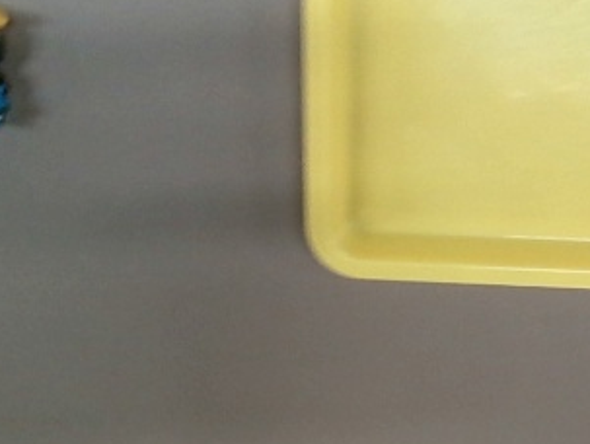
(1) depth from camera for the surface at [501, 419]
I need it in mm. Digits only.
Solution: 562
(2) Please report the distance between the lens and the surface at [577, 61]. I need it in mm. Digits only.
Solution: 467
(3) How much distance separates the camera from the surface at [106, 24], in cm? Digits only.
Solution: 52
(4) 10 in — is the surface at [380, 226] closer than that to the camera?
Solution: Nope.
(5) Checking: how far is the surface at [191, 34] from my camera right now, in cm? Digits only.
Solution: 51
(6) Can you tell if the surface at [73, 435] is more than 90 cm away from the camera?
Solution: Nope.
